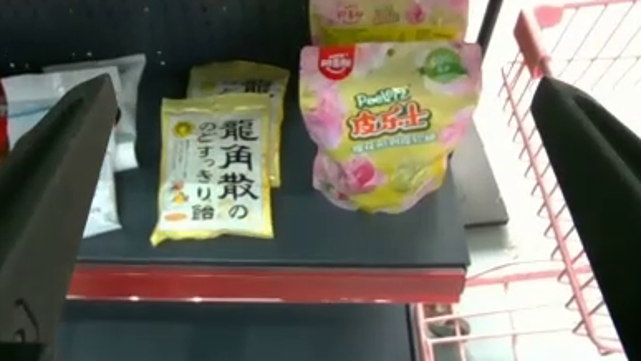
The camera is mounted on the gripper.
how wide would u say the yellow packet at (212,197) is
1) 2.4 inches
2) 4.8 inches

2

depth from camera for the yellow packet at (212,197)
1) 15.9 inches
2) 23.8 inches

2

